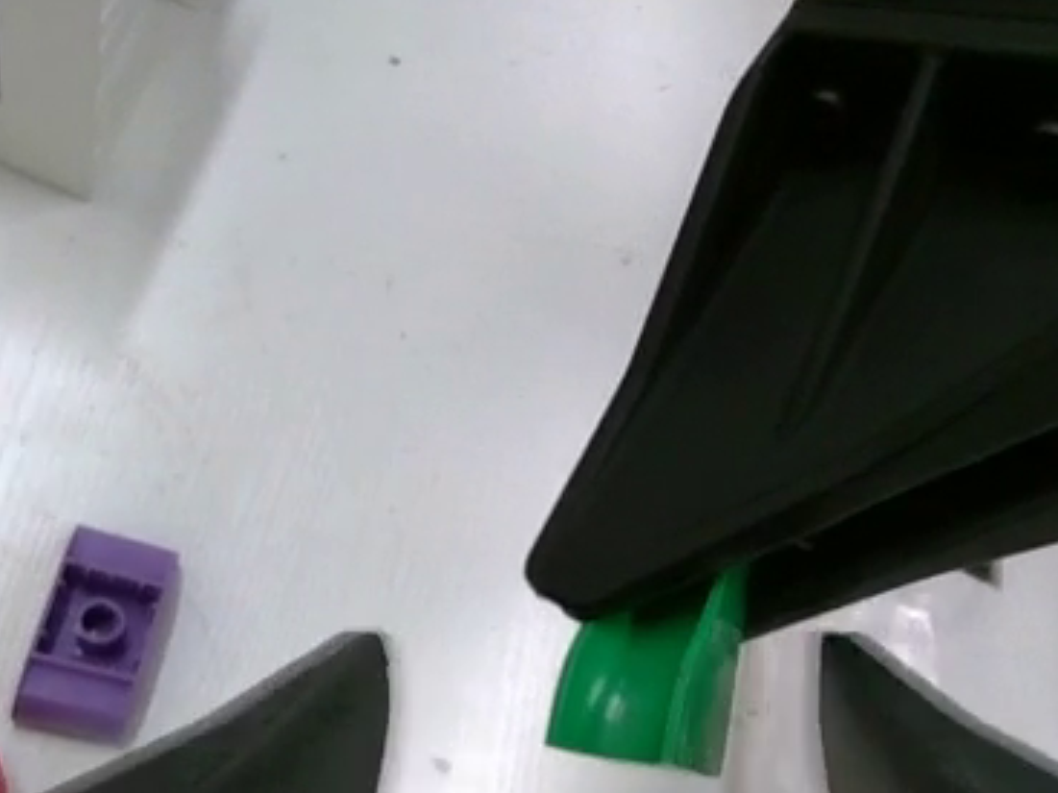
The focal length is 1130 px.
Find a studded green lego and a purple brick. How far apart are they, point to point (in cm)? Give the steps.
Studded green lego: pixel (647, 676), depth ≈ 13.1 cm
Purple brick: pixel (102, 632), depth ≈ 33.9 cm
Difference across the image ≈ 16.4 cm
Depth difference = 33.9 − 13.1 = 20.8 cm
Total distance = √(difference across the image² + depth difference²) = √(16.4² + 20.8²) = 26.5 cm
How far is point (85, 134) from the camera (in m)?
0.36
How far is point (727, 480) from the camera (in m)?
0.13
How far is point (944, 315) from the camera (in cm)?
13.0
